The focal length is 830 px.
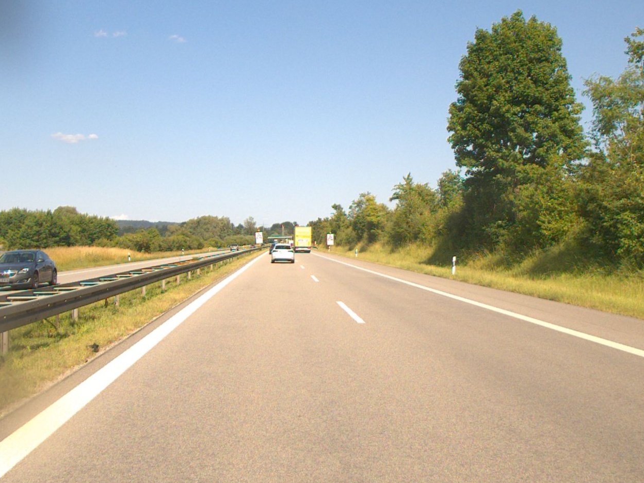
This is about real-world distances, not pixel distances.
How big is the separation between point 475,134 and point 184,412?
41.2 m

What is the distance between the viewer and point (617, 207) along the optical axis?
29203mm

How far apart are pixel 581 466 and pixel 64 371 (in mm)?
6070

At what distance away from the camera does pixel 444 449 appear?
6177 millimetres

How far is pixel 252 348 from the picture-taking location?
12.0 metres

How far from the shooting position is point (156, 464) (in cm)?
569

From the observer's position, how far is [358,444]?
20.9 ft

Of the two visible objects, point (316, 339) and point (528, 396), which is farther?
point (316, 339)

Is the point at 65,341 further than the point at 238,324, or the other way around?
the point at 238,324

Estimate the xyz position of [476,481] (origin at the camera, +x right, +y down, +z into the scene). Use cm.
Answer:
(99, 148, 541)

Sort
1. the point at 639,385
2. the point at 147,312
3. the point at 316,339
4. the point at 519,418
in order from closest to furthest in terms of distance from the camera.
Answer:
the point at 519,418, the point at 639,385, the point at 316,339, the point at 147,312

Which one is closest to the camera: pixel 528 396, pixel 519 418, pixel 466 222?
pixel 519 418

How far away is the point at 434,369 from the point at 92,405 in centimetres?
433

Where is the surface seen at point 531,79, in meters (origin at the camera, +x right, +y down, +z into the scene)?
(11.41, -8.41, 45.77)

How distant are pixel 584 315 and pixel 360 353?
323 inches

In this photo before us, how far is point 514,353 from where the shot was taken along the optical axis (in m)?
11.9

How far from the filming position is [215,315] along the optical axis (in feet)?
56.3

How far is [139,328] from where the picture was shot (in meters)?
14.4

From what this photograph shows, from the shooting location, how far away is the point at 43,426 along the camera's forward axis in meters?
6.74

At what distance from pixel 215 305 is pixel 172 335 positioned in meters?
6.24

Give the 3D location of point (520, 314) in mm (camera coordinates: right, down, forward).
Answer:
(4358, 1515, 18411)

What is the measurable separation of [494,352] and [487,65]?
3637cm
